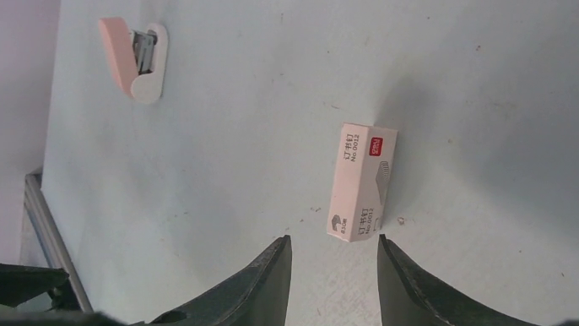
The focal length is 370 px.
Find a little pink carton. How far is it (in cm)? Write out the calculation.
Location: (367, 143)
Opposite edges: (351, 240), (370, 125)
Span in pixels = sqrt((370 - 351)^2 + (240 - 125)^2) = 117 px
Physical span: about 5.3 cm
Depth = focal length * physical span / span in pixels = 370 * 5.3 / 117 = 16.8 cm
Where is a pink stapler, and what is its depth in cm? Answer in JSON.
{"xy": [136, 50], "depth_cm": 30.2}
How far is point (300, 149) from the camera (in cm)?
22.4
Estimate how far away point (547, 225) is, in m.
0.14
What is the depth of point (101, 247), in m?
0.47
